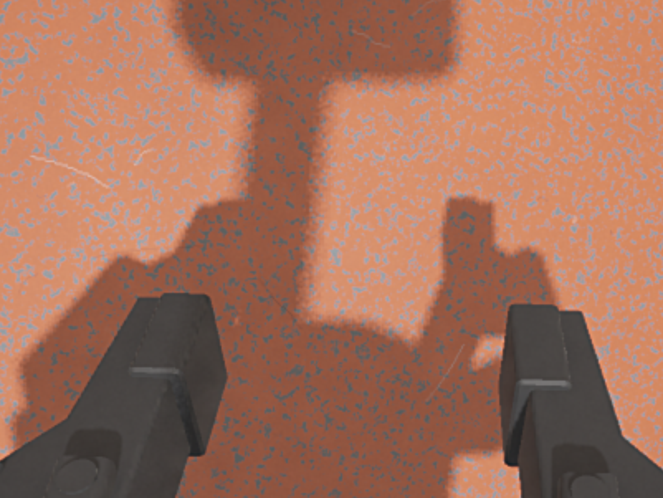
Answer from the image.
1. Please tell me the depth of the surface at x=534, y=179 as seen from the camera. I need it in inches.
Roughly 7.9 inches.
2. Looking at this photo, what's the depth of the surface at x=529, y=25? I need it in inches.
It's 7.8 inches away.
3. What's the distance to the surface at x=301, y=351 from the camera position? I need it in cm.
I'd say 19.7 centimetres.
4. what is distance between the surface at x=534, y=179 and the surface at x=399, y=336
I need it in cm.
Roughly 5.8 centimetres.
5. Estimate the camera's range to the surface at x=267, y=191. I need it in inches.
Around 7.7 inches.
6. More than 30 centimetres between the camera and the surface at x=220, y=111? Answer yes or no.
no
